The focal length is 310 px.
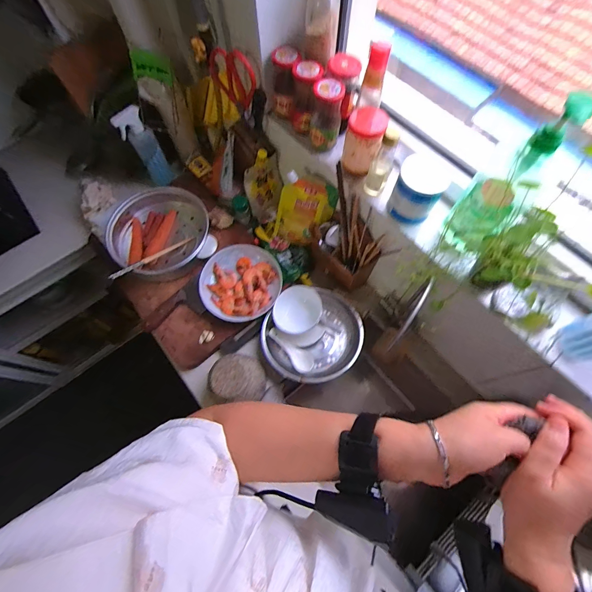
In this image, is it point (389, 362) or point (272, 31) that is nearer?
point (272, 31)

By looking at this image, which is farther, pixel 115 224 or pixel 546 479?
pixel 115 224

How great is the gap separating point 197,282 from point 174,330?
0.137 m

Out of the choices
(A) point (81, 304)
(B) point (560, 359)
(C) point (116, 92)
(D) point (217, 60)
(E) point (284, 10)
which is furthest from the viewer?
(A) point (81, 304)

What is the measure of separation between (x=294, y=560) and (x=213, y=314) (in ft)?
1.847

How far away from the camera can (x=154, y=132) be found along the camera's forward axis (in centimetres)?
84.0

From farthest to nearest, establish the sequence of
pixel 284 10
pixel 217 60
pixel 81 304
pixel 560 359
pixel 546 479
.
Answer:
pixel 81 304 > pixel 217 60 > pixel 284 10 > pixel 560 359 > pixel 546 479

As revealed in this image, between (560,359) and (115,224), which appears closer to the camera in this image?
(560,359)

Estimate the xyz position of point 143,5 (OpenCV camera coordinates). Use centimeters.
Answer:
(-30.5, -58.0, 62.7)

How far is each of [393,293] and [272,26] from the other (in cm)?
60.2

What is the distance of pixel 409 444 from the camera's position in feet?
0.926

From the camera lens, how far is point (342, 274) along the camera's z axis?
77.4 centimetres

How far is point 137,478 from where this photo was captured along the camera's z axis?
0.719ft

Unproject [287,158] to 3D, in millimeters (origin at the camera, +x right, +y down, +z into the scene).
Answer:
(-23, -369, 841)

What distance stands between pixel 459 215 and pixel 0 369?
193.4cm

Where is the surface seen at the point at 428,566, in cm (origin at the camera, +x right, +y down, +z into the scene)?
(27.5, 56.1, 65.2)

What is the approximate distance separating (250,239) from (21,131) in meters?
0.860

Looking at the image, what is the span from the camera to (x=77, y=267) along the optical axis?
3.595 feet

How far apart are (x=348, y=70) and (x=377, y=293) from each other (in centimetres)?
49.6

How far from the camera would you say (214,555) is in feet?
0.674

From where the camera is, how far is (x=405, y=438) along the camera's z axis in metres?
0.285

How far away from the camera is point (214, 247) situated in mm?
826

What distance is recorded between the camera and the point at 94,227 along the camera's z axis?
0.921 metres
